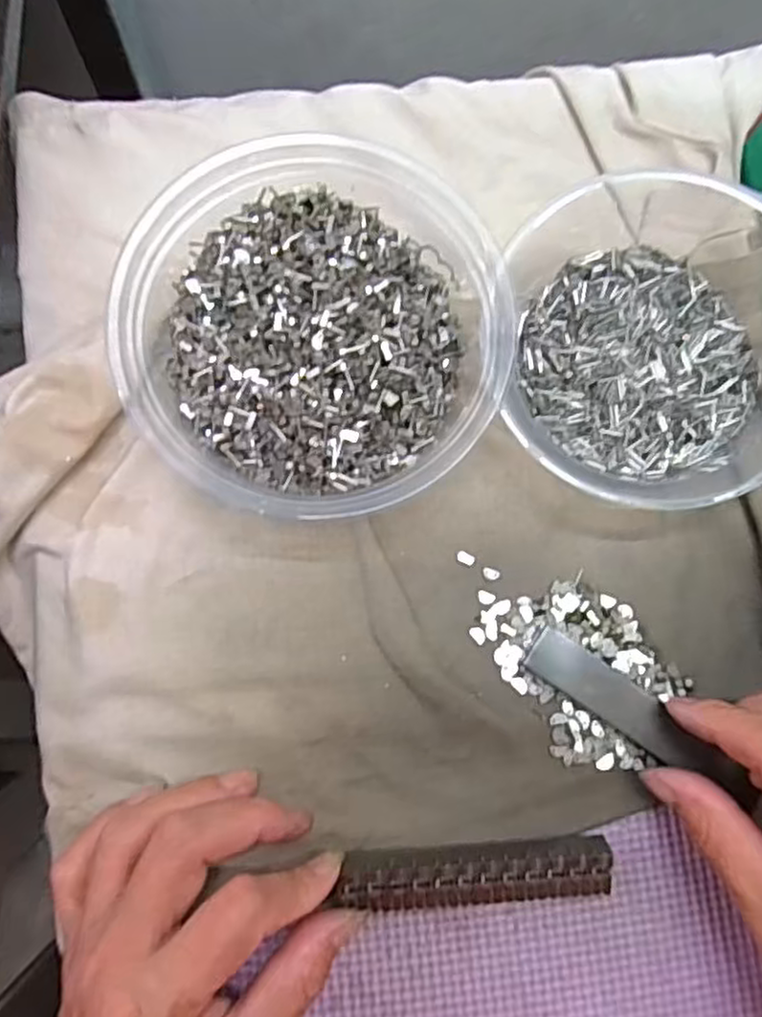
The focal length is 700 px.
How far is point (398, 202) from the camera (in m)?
0.239
